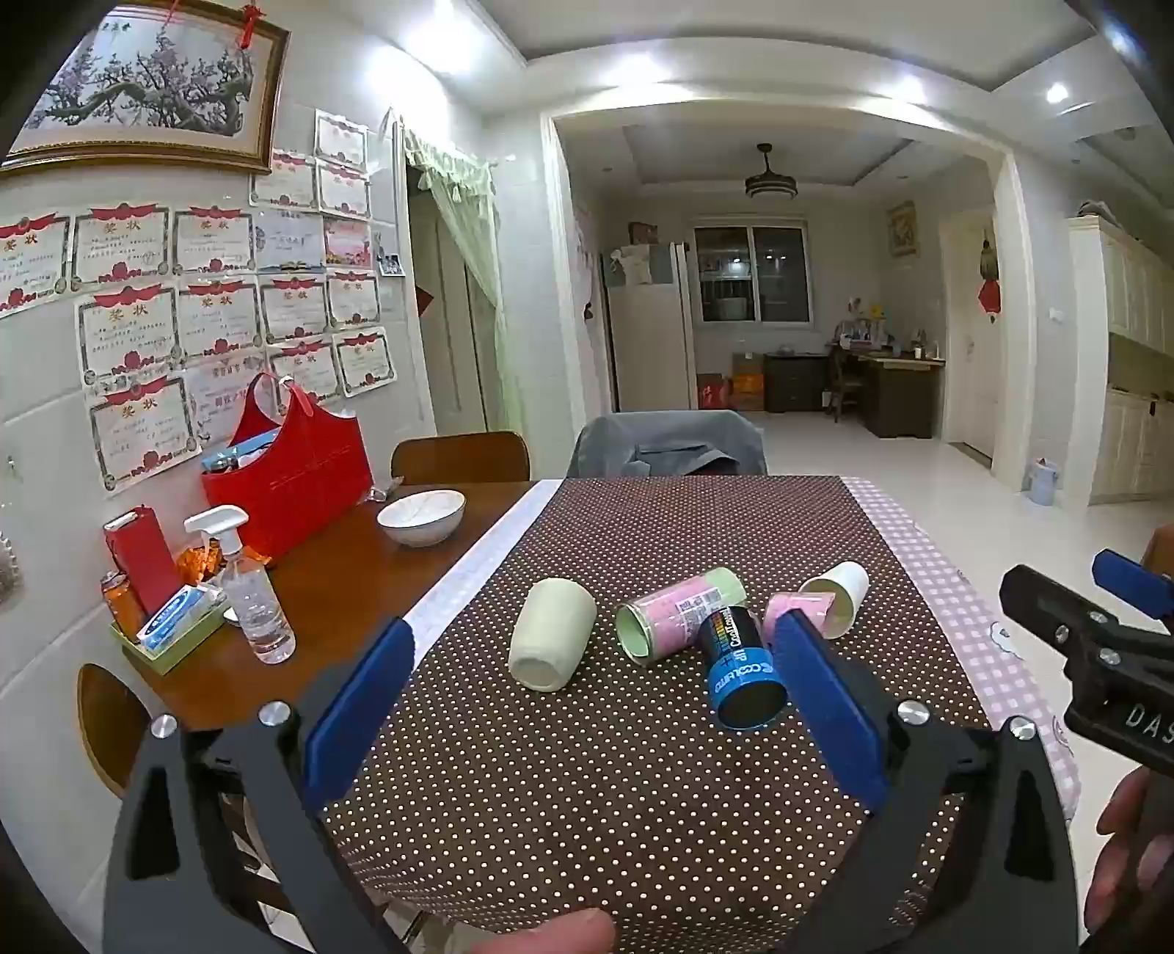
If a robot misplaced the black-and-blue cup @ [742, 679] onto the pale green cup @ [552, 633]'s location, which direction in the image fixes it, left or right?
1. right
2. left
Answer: 1
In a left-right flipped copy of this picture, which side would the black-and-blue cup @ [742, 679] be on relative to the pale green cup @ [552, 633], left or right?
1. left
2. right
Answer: 1
